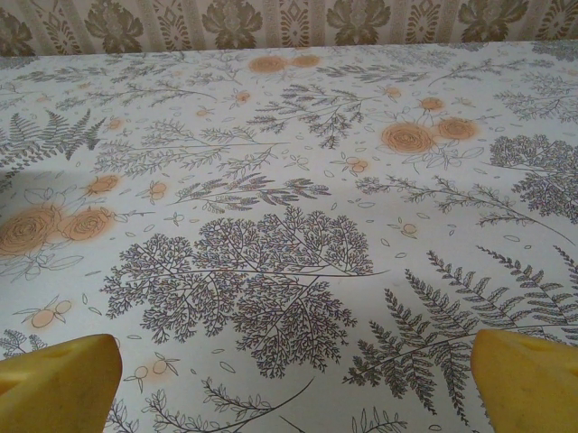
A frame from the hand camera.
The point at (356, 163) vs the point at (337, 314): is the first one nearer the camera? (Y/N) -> N
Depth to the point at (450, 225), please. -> ~21.8 cm
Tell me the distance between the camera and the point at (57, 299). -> ~19.9 cm
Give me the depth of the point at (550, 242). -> ~20.5 cm
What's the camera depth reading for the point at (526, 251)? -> ~20.2 cm
